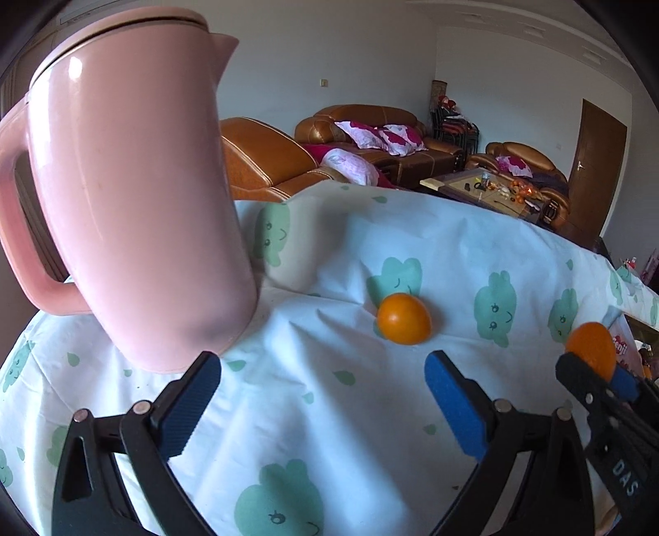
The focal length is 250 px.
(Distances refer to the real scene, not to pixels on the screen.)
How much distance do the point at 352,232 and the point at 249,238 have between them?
0.096m

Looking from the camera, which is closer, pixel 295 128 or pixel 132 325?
pixel 132 325

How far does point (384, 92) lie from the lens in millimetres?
2569

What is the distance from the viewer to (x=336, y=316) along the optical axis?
17.3 cm

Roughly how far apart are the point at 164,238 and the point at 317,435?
13.1 centimetres

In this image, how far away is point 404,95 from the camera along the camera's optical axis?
277.8cm

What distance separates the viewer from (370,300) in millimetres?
186

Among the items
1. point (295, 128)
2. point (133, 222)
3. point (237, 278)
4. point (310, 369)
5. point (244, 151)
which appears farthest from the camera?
point (295, 128)

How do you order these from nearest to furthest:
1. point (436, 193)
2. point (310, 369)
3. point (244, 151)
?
point (310, 369) < point (244, 151) < point (436, 193)

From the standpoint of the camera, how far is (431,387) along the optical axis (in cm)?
9.8

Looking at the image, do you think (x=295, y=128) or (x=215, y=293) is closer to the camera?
(x=215, y=293)

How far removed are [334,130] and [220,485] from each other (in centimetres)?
243.7

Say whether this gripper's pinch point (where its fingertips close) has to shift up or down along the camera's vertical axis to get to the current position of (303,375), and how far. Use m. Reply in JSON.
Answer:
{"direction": "down", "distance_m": 0.019}

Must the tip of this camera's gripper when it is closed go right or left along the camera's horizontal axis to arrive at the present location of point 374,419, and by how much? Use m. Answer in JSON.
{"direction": "right", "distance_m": 0.029}

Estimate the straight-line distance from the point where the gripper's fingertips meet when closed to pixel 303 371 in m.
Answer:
0.023

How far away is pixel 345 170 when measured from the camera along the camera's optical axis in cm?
110.8

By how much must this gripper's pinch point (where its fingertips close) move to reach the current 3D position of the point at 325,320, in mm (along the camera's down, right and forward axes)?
(-9, 3, 37)

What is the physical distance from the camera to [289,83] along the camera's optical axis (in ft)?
6.016

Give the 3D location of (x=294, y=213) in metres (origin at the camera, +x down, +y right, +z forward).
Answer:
(-0.057, -0.023, 0.205)

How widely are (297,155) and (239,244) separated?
90.2 centimetres

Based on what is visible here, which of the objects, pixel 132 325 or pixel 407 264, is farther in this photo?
pixel 407 264

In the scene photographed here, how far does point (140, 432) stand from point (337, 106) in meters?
2.823

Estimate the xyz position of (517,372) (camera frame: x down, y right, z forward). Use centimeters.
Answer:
(7.0, 15.1, 14.2)

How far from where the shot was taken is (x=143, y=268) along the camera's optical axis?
10.8 cm

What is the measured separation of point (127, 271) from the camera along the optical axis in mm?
103

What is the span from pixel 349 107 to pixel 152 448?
2.872 meters

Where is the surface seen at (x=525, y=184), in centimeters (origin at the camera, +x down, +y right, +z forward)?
(-83.1, 173.8, 150.9)
